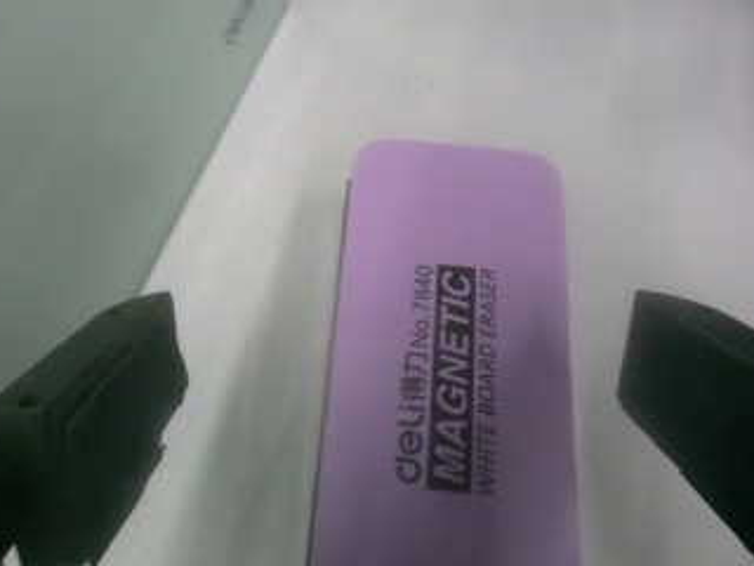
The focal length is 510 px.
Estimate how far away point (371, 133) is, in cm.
15.7
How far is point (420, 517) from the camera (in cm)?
9.5
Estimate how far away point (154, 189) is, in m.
0.14
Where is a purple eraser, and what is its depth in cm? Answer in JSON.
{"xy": [446, 486], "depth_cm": 9.7}
